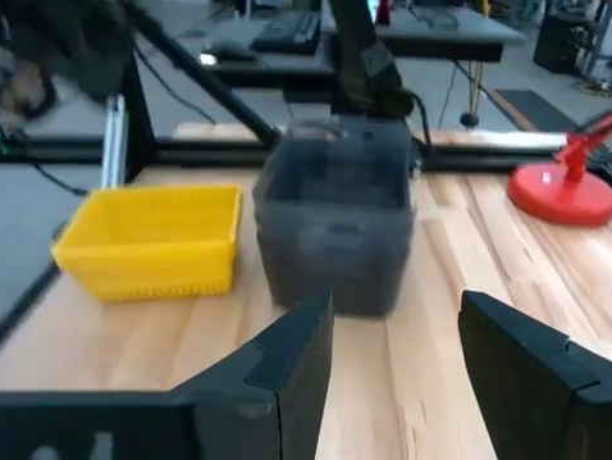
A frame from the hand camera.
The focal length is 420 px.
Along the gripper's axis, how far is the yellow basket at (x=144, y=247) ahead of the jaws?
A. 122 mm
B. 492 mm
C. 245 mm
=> C
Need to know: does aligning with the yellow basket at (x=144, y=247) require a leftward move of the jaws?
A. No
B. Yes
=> B
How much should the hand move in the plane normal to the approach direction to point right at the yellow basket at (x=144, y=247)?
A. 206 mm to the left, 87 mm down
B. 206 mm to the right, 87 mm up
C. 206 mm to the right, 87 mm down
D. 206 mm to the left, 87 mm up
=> A
